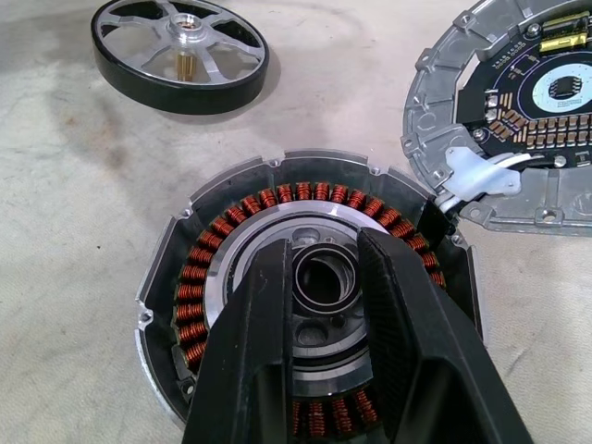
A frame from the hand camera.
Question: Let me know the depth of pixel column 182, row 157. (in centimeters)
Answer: 17.0 centimeters

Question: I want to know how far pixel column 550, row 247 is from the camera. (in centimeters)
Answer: 14.4 centimeters

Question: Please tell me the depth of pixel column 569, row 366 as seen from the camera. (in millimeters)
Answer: 121 millimeters

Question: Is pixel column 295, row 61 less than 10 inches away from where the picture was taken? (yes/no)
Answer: yes

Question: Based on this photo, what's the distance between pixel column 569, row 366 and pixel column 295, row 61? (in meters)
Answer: 0.192 meters

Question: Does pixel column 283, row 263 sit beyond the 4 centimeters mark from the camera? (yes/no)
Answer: yes

